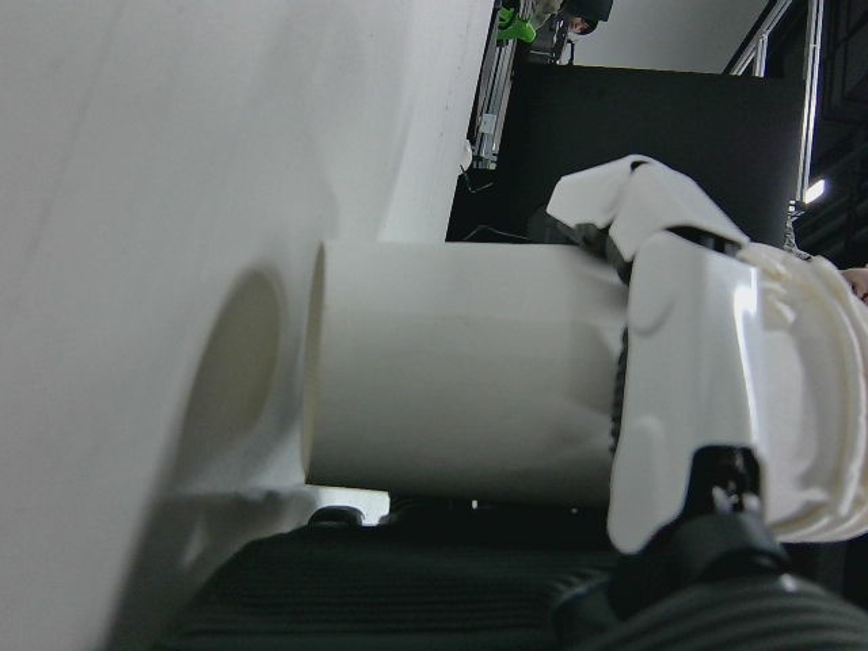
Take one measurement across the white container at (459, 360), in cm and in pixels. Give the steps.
Real size: about 4.7 cm
Edge pixels: (451, 496), (473, 245)
Size in the image = sqrt((473 - 451)^2 + (496 - 245)^2) = 252 px
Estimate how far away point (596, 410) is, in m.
0.11
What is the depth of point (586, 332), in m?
0.11
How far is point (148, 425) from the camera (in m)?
0.10
